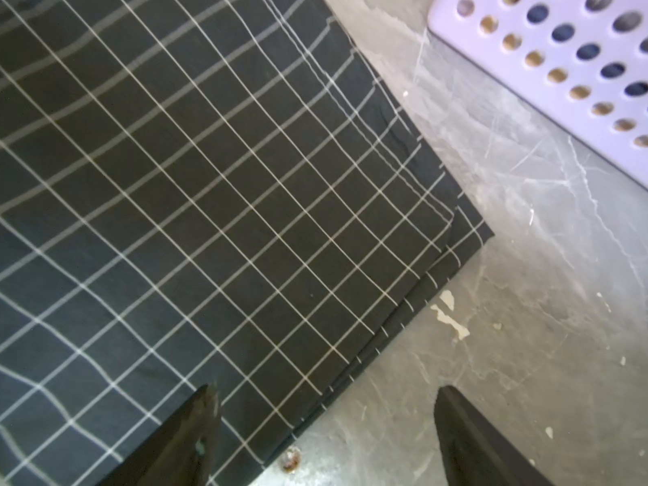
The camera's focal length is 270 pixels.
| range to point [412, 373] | 13.1 centimeters |
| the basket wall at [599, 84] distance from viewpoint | 13.1 centimeters |
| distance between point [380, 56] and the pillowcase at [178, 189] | 12.4 centimeters |
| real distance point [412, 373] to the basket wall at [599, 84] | 15.6 centimeters |
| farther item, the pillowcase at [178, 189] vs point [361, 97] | Point [361, 97] |
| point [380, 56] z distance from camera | 15.1 centimeters |
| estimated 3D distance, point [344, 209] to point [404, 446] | 10.6 centimeters |
